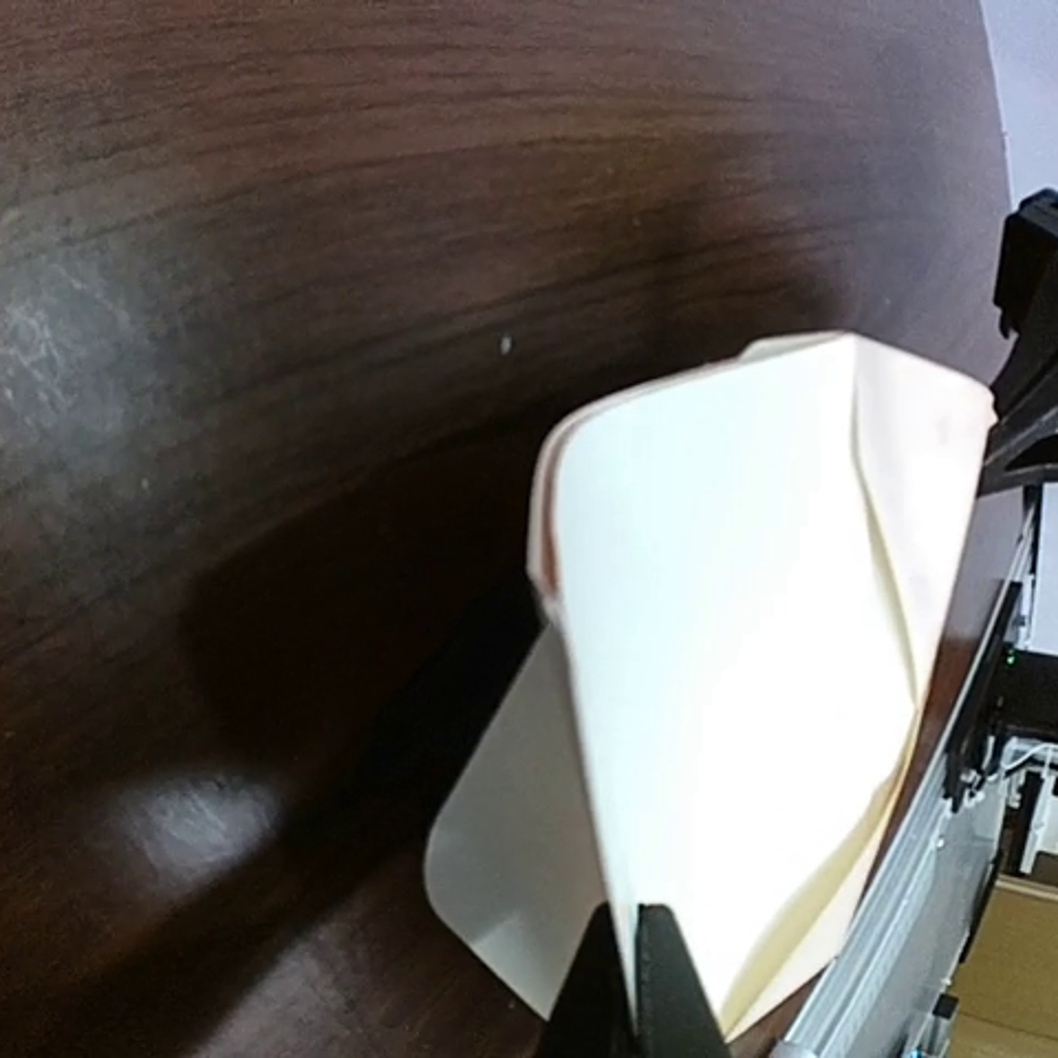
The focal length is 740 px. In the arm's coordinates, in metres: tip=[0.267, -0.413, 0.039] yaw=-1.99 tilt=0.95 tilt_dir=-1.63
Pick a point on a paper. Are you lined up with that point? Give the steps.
Paper: pixel (750, 523)
Spot straight below the gripper: (473, 857)
Gap right in the picture ≈ 0.023 m
Gap up in the picture ≈ 0.055 m
Picture right, in the arm's axes = (cos(yaw), sin(yaw)) = (cos(-1.99), sin(-1.99)) = (-0.407, -0.913)
Picture up, in the arm's axes = (-sin(yaw), cos(yaw)) = (0.913, -0.407)
Move = gap right × picture right + gap up × picture up = 0.023 × (-0.407, -0.913) + 0.055 × (0.913, -0.407) = (0.041, -0.043) m
Target = tip + move = (0.267, -0.413) + (0.041, -0.043) = (0.308, -0.456) m
Length of the move = √(0.041² + (-0.043)²) = 0.059 m
Lined up (within 0.02 m)? 0.059 ≥ 0.02, so no
